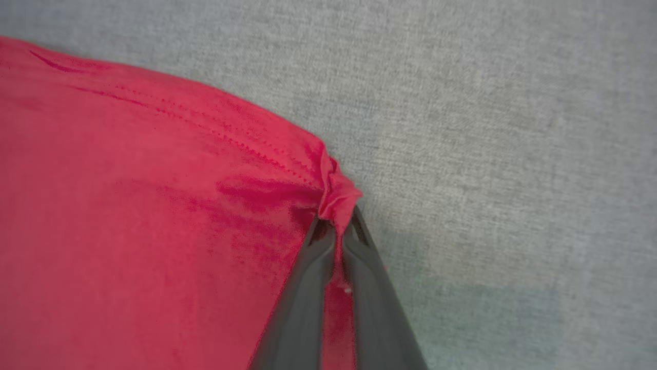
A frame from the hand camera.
Work out how far the spot at pixel 68,203 is from the camera's viewpoint. A rough figure will do. Don't use digits.
Answer:
ten centimetres
How far away does the spot at pixel 80,61 sit from the point where this was shot? A rough figure will do. Don't use digits.
Answer:
nine centimetres
What distance separates the spot at pixel 603,144 from the camera? A rough figure will do. Don't use digits.
Answer:
nine centimetres
What's the camera depth reading for the spot at pixel 141,346? A rough figure will do. Don't use digits.
Answer:
eleven centimetres
Tell me the distance between the camera and the spot at pixel 400,94. A rough figure will do. Don't use digits.
Answer:
nine centimetres
Give the 3D distance separating the spot at pixel 249,170 and the spot at pixel 68,203. A rough figure will do. Don't use digits.
Answer:
eight centimetres
If I'm looking through this camera, how far away is the spot at pixel 249,170? A rough figure will do. Don't use digits.
Answer:
nine centimetres
Find the distance between the spot at pixel 233,325 and the camera. A rough figure will do. Don't use digits.
Answer:
ten centimetres
